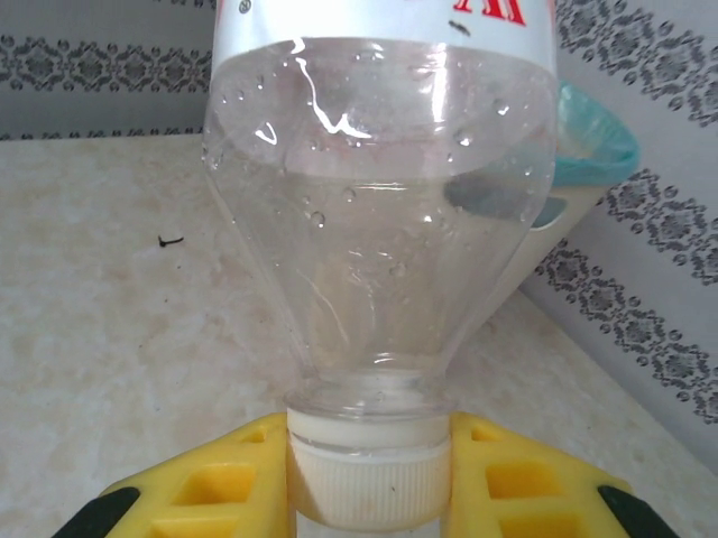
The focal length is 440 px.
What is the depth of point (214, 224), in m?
0.57
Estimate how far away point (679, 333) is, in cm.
54.3
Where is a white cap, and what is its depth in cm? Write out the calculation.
Pixel: (368, 482)
Opposite edges: (295, 467), (448, 474)
Apparent size = sqrt((448 - 295)**2 + (474 - 467)**2) = 153 px
True size ~ 2.5 cm
Distance = focal length * true size / apparent size = 440 * 2.5 / 153 = 7.2 cm
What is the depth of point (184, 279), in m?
0.49
